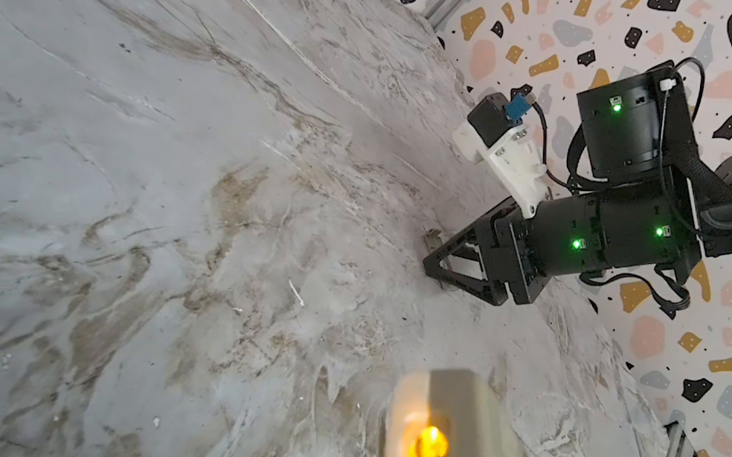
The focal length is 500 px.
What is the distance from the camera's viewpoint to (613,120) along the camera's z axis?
305 mm

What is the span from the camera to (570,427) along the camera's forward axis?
459mm

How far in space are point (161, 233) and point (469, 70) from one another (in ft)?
2.190

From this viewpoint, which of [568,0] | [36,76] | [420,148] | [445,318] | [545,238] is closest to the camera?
[36,76]

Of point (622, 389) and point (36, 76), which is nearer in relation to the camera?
point (36, 76)

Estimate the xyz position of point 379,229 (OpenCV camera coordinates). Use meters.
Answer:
(0.015, 0.002, 0.429)

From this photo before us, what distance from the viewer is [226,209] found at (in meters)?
0.334

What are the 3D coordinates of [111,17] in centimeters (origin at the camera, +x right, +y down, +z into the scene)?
(-15.6, -12.6, 36.3)

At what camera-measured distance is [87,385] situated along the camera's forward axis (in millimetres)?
236

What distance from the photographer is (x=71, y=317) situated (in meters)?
0.248

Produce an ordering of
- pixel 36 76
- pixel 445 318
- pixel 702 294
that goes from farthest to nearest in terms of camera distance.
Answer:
pixel 702 294 → pixel 445 318 → pixel 36 76

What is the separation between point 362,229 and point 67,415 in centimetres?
23.0

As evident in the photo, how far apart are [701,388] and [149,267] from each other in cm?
72.0

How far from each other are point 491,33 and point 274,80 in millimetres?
504

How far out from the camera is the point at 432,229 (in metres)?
0.482

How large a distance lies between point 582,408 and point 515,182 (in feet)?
0.884

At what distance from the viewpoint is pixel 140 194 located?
30.3 centimetres

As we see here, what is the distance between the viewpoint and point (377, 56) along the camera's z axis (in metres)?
0.608

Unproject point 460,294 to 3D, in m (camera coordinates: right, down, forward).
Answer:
(0.090, 0.058, 0.456)

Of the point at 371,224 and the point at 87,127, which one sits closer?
the point at 87,127

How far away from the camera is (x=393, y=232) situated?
0.437 metres

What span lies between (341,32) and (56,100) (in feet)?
1.104

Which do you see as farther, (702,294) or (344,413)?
(702,294)
